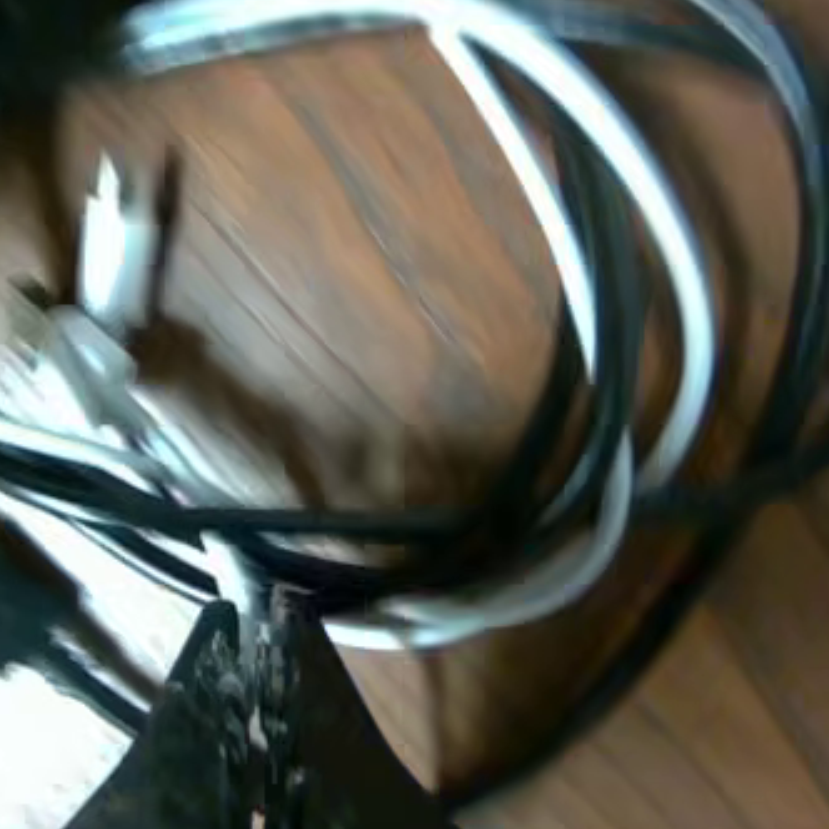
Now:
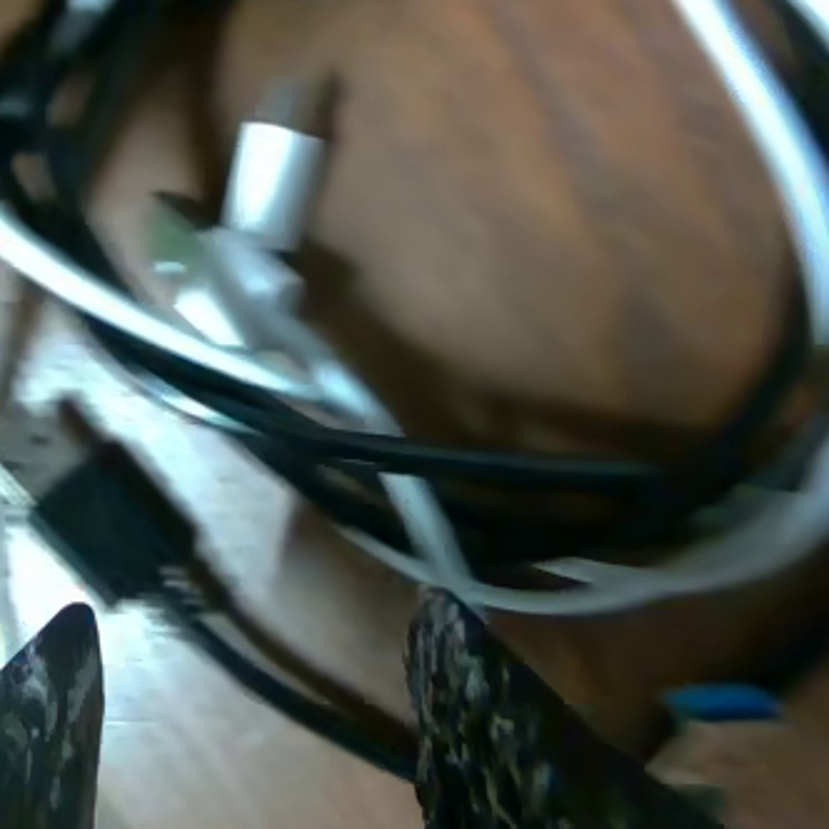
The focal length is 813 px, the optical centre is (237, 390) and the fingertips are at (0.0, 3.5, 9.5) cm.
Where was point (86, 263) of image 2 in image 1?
out of view
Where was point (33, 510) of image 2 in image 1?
out of view
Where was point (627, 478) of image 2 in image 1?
[429, 530]
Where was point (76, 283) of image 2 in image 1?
out of view
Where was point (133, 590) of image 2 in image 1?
[20, 655]
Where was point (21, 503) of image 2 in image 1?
out of view
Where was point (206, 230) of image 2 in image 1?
[53, 320]
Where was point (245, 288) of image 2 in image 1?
[91, 372]
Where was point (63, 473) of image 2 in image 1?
out of view
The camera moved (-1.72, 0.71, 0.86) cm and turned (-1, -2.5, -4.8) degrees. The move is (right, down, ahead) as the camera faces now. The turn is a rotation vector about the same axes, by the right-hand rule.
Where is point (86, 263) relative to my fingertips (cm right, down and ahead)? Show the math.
Same point in image 1: out of view, so can't triangulate
Depth by eye ≈ 10.2 cm
Right of the camera = (x - centre x) * depth / focal length = (86 - 237) * 10.2 / 813 = -1.9 cm
Down from the camera = (y - centre y) * depth / focal length = (263 - 390) * 10.2 / 813 = -1.6 cm
From the fingertips = (right, down, depth) - fingertips = (-1.9, -1.6, 10.2) - (0.0, 3.5, 9.5) = (-1.9, -5.1, 0.7) cm
Would closing now pinch that exact spot? no
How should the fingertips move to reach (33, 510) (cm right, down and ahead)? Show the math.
Same point in image 1: out of view, so can't triangulate
Depth by eye ≈ 11.6 cm
Right of the camera = (x - centre x) * depth / focal length = (33 - 237) * 11.6 / 813 = -2.9 cm
Down from the camera = (y - centre y) * depth / focal length = (510 - 390) * 11.6 / 813 = 1.7 cm
From the fingertips = (right, down, depth) - fingertips = (-2.9, 1.7, 11.6) - (0.0, 3.5, 9.5) = (-2.9, -1.8, 2.1) cm
Would closing now pinch that exact spot? no
